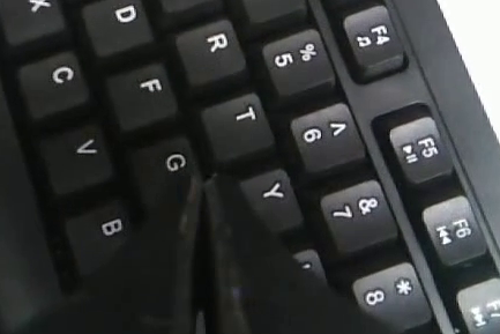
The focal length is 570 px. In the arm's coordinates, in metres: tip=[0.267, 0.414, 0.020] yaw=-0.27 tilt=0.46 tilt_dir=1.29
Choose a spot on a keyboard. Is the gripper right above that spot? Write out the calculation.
Keyboard: pixel (116, 20)
Where the gripper would land: (200, 237)
Gap right in the picture ~ -0.021 m
Gap up in the picture ~ 0.051 m
Picture right, in the arm's axes = (cos(yaw), sin(yaw)) = (cos(-0.27), sin(-0.27)) = (0.964, -0.267)
Picture up, in the arm's axes = (-sin(yaw), cos(yaw)) = (0.267, 0.964)
Move = gap right * picture right + gap up * picture up = -0.021 * (0.964, -0.267) + 0.051 * (0.267, 0.964) = (-0.007, 0.055) m
Goal = tip + move = (0.267, 0.414) + (-0.007, 0.055) = (0.260, 0.469) m
Distance to move = sqrt((-0.007)**2 + 0.055**2) = 0.055 m
Lined up (within 0.02 m)? 0.055 >= 0.02, so no
